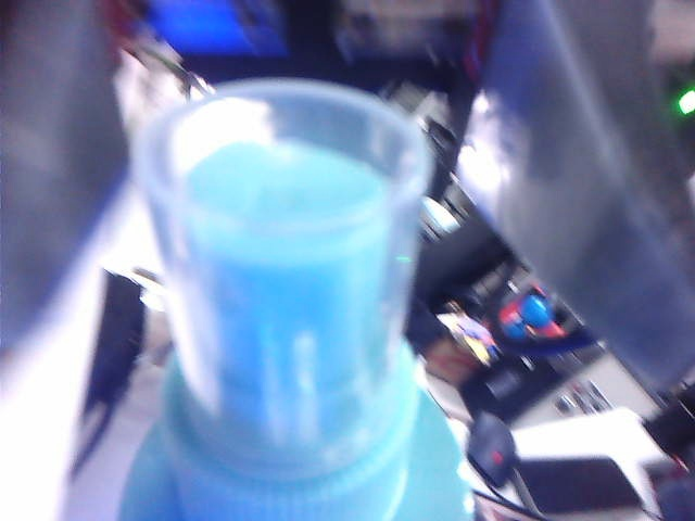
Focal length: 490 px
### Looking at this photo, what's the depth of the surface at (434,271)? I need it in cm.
36.4

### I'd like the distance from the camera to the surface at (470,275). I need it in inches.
14.2

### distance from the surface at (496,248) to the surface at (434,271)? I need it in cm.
4.8

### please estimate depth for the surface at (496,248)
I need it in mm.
359

